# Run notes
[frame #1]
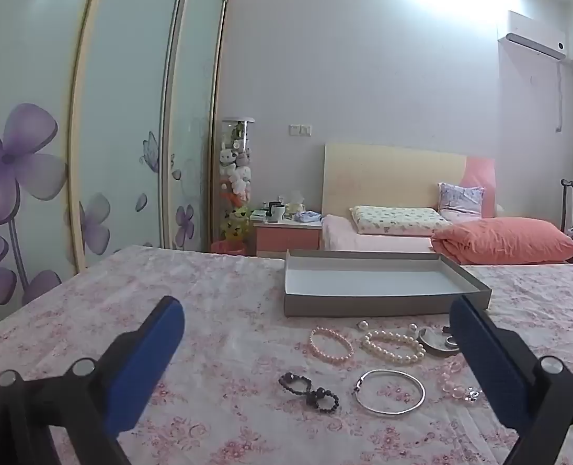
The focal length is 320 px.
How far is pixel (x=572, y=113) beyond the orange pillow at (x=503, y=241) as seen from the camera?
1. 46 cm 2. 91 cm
2. 91 cm
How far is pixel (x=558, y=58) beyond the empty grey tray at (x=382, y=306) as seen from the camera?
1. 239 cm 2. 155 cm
2. 155 cm
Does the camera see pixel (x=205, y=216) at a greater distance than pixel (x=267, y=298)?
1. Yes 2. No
1. Yes
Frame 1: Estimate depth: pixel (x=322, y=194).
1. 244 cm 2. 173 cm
1. 244 cm
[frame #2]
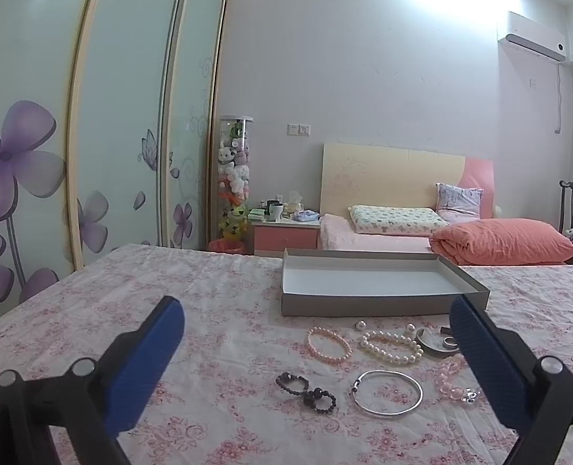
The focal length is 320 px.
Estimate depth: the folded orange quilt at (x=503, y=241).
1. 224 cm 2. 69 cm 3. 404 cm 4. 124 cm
4. 124 cm
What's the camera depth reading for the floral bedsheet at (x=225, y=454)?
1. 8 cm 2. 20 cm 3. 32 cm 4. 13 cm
2. 20 cm
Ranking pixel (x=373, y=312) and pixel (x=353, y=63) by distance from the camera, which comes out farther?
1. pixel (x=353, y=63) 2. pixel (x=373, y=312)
1. pixel (x=353, y=63)
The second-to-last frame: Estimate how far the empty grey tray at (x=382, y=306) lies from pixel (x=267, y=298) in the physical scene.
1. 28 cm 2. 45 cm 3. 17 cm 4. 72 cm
3. 17 cm
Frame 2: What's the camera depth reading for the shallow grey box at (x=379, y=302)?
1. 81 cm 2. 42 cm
2. 42 cm
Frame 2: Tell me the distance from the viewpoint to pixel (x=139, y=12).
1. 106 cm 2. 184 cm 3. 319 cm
1. 106 cm
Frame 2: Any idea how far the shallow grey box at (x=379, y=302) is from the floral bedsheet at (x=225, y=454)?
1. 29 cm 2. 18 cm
1. 29 cm
